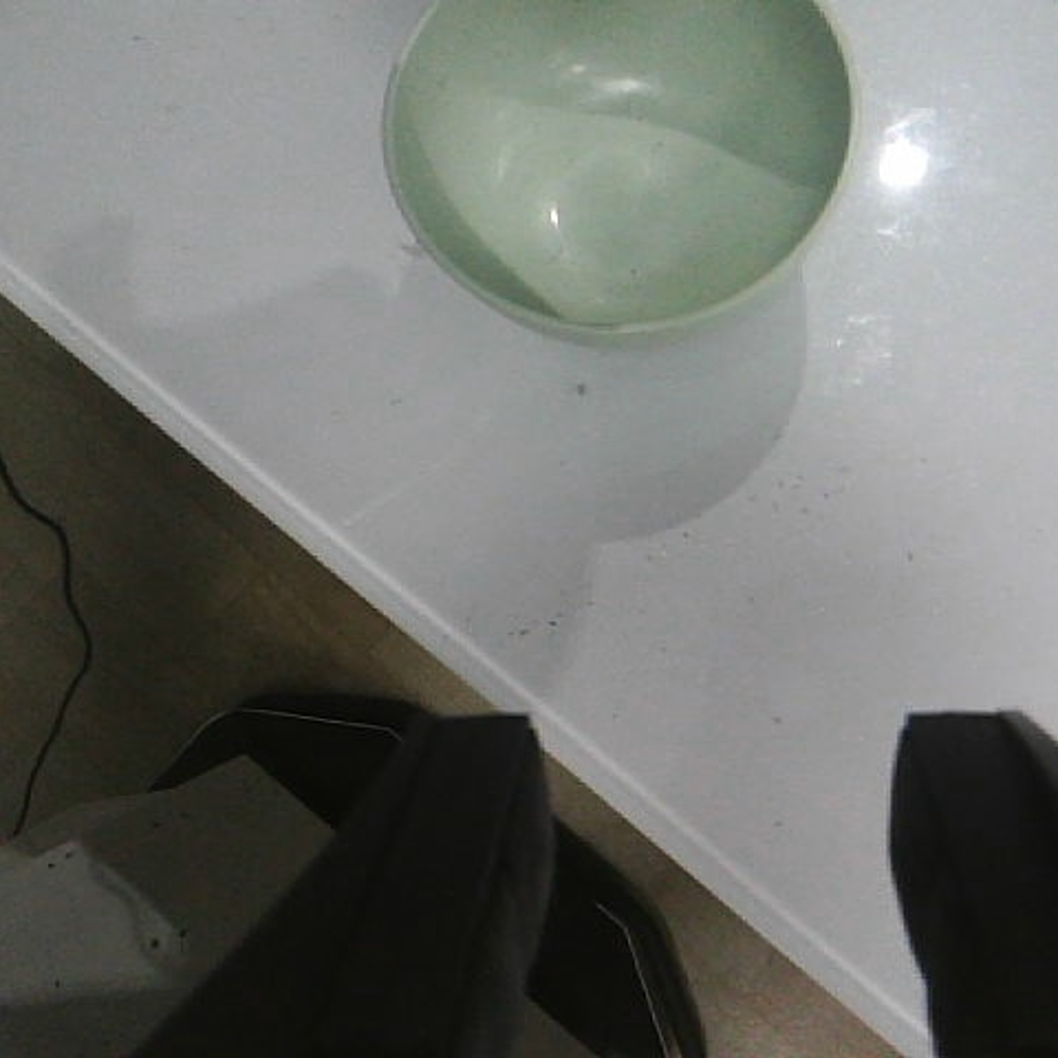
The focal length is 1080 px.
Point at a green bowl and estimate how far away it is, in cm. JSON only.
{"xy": [609, 164], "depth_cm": 37.6}
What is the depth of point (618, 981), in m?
0.972
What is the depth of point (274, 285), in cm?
36.7
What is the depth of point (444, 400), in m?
0.355
